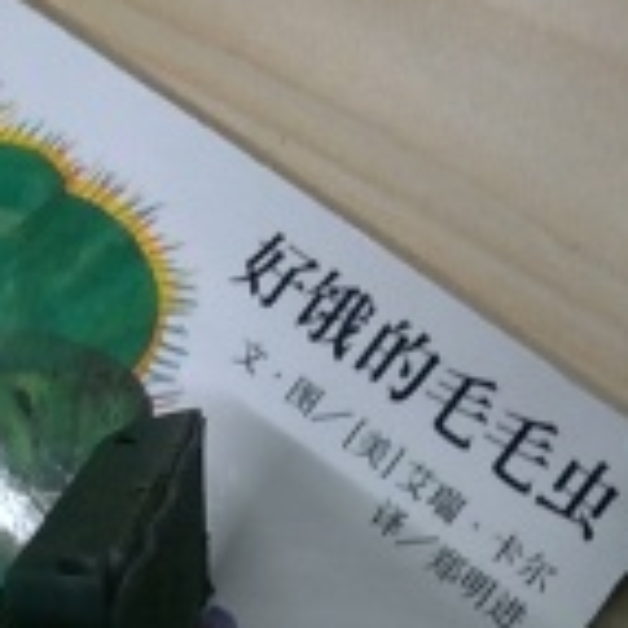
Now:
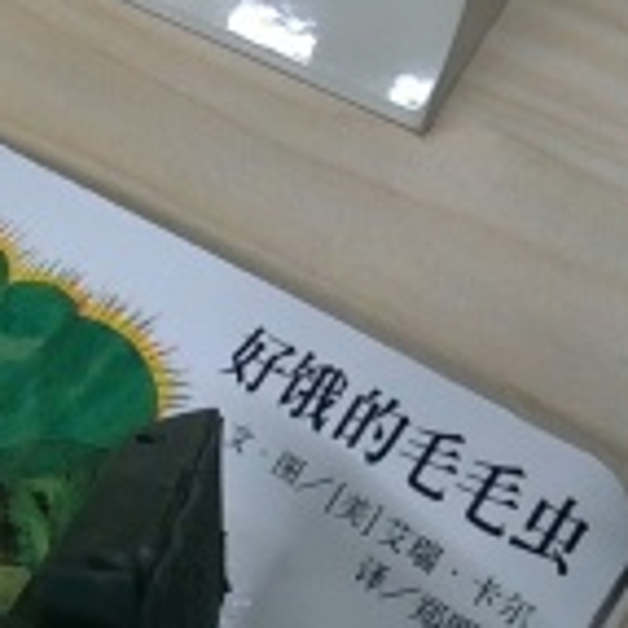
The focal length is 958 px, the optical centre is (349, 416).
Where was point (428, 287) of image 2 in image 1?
[440, 100]
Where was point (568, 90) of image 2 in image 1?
out of view
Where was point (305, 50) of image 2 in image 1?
out of view
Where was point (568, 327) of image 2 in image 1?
[625, 149]
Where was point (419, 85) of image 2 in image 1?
out of view
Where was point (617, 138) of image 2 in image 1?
out of view
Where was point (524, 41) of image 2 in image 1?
out of view
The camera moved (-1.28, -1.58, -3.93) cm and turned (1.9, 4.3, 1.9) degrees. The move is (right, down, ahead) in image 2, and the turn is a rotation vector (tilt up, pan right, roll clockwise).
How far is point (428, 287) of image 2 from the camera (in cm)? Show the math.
In image 1: (440, 100)
Lens distortion: small
With the camera's turn undone = (440, 100) rotated by (-1.9, -4.3, -1.9) degrees = (357, 134)
Disparity in y = 134 - 287 = -153 px
Pixels from centre = 134 - 416 = -282 px
Depth = (focal length × move down - pixels from centre × move ahead) / disparity = (958 × (-1.58) - (-282) × (-3.93)) / (-153) = (-1513.64 - 1108.26) / (-153) = -2621.9 / (-153) = 17.1 cm
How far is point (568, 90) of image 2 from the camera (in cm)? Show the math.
In image 1: out of view, so can't triangulate
Depth by eye ≈ 17.5 cm
